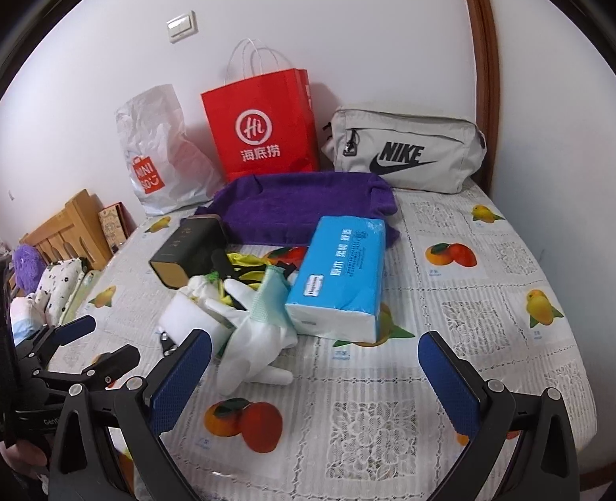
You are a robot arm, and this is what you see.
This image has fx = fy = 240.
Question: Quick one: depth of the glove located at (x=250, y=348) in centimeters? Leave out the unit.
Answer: 21.2

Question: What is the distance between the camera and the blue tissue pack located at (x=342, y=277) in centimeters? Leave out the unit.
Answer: 24.3

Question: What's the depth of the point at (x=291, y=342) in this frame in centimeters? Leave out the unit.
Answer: 24.2

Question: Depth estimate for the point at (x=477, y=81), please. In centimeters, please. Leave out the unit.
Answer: 43.3

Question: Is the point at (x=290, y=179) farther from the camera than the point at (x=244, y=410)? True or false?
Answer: true

